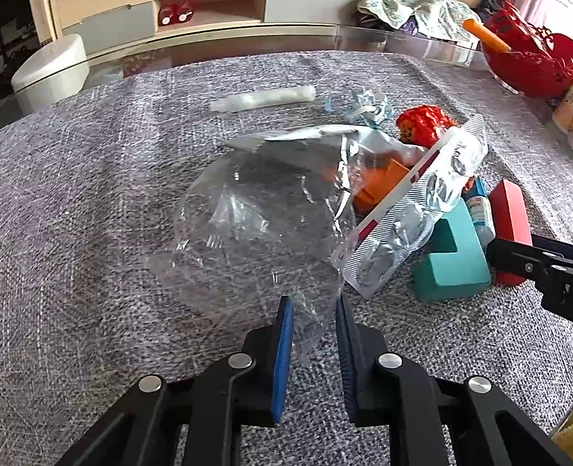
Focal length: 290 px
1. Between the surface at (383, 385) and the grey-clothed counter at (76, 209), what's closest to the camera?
The surface at (383, 385)
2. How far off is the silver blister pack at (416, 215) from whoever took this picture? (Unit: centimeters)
13 cm
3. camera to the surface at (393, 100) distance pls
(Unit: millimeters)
246 mm
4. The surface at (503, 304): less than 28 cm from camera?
Yes
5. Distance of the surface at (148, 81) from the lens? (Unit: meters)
0.23 m
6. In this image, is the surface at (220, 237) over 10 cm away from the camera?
Yes
